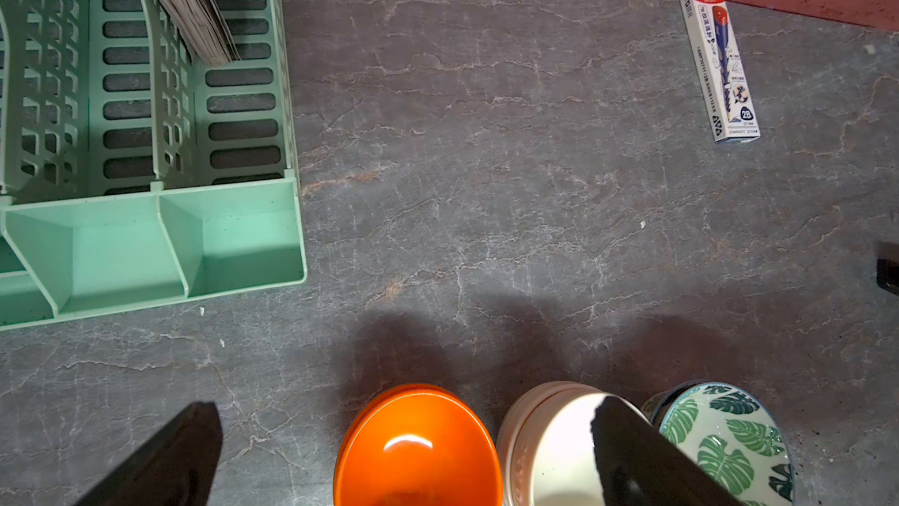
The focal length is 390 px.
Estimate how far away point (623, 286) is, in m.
0.389
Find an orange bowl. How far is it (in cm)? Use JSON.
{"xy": [417, 468], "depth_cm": 29.6}
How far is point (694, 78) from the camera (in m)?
0.464
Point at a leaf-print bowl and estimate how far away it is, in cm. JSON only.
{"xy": [713, 420], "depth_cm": 33.9}
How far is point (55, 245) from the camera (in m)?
0.261
